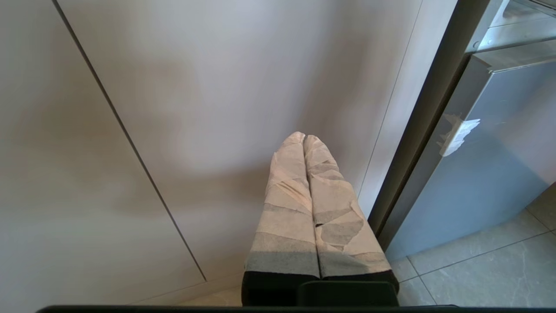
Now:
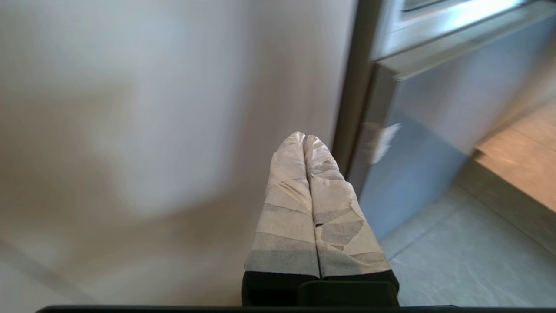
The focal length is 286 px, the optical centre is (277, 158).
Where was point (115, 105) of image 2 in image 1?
[247, 49]
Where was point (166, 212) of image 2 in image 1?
[253, 154]
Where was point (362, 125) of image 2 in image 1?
[442, 116]
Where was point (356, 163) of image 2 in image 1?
[427, 153]
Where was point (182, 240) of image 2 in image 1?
[257, 184]
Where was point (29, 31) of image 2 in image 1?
out of view
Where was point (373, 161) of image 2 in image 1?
[444, 154]
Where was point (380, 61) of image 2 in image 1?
[477, 54]
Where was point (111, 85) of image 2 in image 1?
[249, 32]
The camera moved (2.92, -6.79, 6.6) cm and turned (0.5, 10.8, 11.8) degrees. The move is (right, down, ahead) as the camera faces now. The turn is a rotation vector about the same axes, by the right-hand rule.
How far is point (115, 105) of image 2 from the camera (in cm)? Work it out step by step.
In image 1: (247, 49)
Lens distortion: small
Without the rotation = (247, 49) rotated by (-0.5, -10.8, -11.8) degrees = (168, 61)
Parallax in x = 168 - 115 = 53 px
Pixels from centre = 168 - 277 = -109 px
Depth = (focal length * move right - pixels from centre * move ahead) / parallax = (286 * 2.92 - (-109) * 6.6) / 53 = (835.12 - (-719.4)) / 53 = 1554.52 / 53 = 29.3 cm
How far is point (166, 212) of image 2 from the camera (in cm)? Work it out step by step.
In image 1: (253, 154)
Lens distortion: small
Without the rotation = (253, 154) rotated by (-0.5, -10.8, -11.8) degrees = (197, 167)
Parallax in y = 167 - 212 = -45 px
Pixels from centre = 167 - 158 = 9 px
Depth = (focal length * move down - pixels from centre * move ahead) / parallax = (286 * (-6.79) - 9 * 6.6) / (-45) = (-1941.94 - 59.4) / (-45) = -2001.34 / (-45) = 44.5 cm
